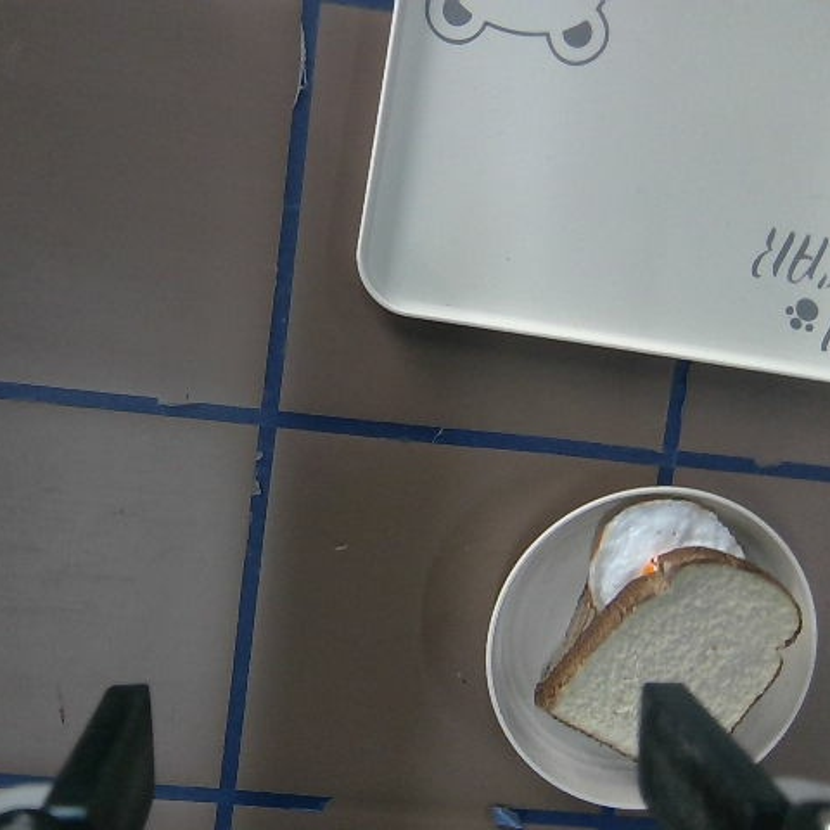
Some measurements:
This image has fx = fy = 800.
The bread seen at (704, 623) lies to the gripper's right.
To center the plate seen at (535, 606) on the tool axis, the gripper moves 11 cm to the right and 9 cm down.
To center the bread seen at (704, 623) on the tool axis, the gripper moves 20 cm to the right and 9 cm down.
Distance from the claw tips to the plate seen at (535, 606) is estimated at 35 cm.
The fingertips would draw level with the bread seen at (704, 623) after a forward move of 28 cm.
